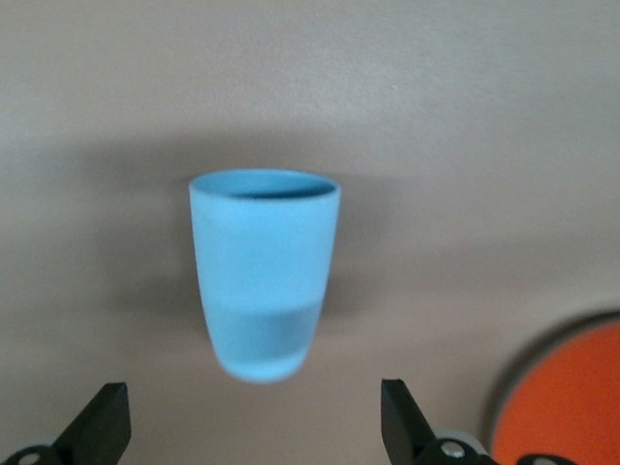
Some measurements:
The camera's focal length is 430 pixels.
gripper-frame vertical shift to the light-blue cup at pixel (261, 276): 3.2 centimeters up
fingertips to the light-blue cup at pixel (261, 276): 6.2 centimeters
